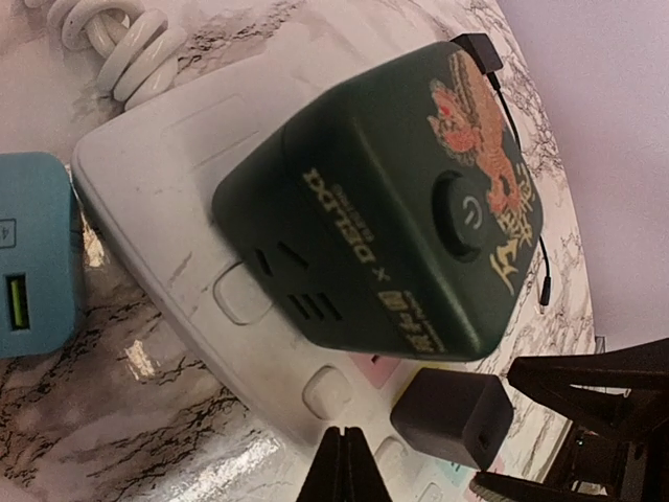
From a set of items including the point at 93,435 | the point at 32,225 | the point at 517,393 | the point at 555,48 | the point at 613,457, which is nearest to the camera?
the point at 32,225

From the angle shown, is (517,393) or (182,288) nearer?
(182,288)

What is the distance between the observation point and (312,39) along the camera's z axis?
157 millimetres

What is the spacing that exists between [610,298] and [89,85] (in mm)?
614

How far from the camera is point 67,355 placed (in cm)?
8.5

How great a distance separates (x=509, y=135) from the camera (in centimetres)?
7.6

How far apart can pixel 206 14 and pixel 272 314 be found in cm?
13.2

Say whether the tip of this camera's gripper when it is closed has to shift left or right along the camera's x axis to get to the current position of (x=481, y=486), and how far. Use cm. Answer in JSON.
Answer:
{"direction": "right", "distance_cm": 4.4}

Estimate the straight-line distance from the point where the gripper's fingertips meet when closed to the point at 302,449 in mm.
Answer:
17

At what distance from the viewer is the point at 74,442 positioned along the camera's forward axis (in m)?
0.080

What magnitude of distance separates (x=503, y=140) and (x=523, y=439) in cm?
28.6

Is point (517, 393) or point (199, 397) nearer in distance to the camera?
point (199, 397)

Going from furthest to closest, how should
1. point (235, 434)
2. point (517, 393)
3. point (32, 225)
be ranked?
point (517, 393) → point (235, 434) → point (32, 225)

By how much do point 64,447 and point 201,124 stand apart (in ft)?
0.362

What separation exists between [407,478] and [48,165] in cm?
16.0

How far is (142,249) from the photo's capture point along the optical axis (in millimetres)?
78

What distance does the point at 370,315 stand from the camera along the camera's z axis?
67 mm

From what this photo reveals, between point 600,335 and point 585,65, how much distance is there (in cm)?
40.9

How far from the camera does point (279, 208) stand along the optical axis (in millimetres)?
62

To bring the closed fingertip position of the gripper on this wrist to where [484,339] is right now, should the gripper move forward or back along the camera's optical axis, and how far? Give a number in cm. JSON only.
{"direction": "back", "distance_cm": 3.5}

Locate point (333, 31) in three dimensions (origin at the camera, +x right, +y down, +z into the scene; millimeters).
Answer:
(-4, -124, 167)

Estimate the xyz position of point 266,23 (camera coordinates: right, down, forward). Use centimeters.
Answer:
(-3.6, -11.2, 14.1)

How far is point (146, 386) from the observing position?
0.325 feet

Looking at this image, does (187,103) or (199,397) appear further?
(199,397)

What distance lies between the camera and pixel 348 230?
0.181 feet

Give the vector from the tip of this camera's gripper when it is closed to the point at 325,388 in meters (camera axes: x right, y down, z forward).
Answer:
(-0.006, -0.013, 0.011)

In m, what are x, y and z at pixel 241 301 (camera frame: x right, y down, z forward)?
(-0.026, 0.012, 0.092)
